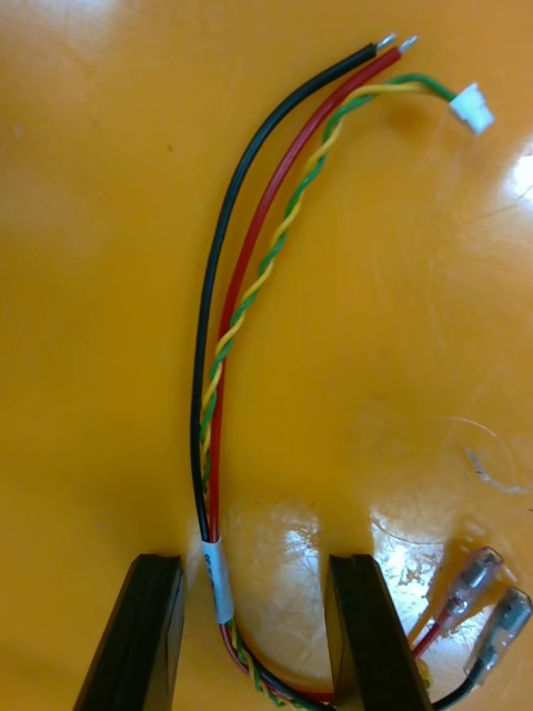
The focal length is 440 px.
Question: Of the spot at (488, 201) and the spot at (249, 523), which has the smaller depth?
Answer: the spot at (488, 201)

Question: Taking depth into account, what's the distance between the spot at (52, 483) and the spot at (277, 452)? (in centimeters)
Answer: about 5 centimetres

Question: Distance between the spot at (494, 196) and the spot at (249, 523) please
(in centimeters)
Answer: about 8 centimetres

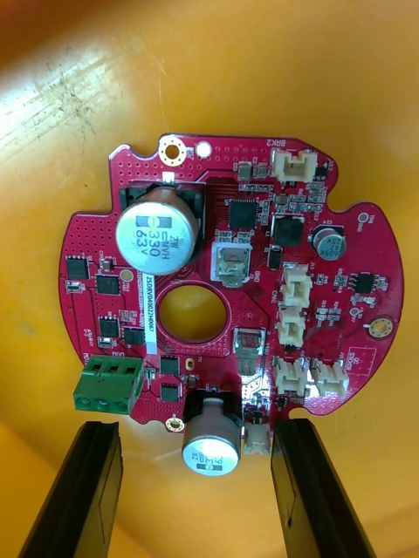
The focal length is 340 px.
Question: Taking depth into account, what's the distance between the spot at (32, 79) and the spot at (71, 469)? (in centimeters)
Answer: about 9 centimetres

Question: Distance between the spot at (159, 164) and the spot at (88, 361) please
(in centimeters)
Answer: about 6 centimetres

